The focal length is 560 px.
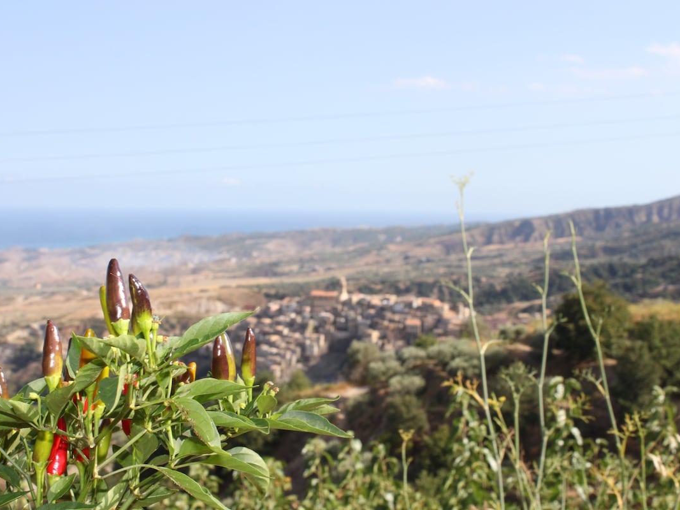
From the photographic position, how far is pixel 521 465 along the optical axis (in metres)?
2.78

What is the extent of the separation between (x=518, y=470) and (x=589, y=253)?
174ft

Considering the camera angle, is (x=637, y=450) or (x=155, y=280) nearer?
(x=637, y=450)

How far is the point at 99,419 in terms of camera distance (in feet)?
2.17

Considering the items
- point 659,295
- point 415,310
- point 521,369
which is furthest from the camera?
point 415,310

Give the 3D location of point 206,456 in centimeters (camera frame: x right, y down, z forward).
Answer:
(-18, 27, 74)

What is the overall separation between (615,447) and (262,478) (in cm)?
925

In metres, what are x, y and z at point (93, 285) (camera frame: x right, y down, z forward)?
(-28.90, 3.63, 64.30)

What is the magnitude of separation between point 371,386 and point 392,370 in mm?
938

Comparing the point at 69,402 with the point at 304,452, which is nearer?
the point at 69,402

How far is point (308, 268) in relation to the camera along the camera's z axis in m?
75.0

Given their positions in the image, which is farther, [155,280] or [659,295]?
[155,280]

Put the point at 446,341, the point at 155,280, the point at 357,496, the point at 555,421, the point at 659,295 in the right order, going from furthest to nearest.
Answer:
the point at 155,280 → the point at 659,295 → the point at 446,341 → the point at 357,496 → the point at 555,421

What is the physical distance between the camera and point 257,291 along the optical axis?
5155 centimetres

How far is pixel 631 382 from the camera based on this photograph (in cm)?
1078

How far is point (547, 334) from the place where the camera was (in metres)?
2.01

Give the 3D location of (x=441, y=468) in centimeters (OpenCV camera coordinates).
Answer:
(190, 399, 1042)

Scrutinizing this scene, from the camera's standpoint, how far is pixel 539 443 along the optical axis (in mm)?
11057

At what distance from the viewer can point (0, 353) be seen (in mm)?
27722

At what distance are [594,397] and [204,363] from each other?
16.5m

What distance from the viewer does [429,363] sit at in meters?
17.6

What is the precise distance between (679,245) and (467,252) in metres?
49.4

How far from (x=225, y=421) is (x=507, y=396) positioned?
11693 millimetres
